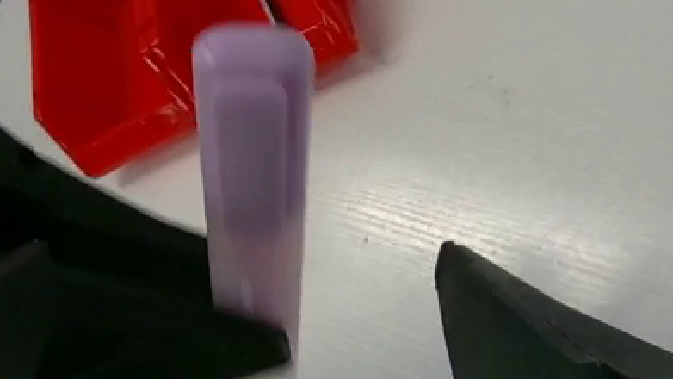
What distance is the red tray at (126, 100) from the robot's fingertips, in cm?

42.6

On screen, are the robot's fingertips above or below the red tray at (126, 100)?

below

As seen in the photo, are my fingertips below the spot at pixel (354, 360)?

no

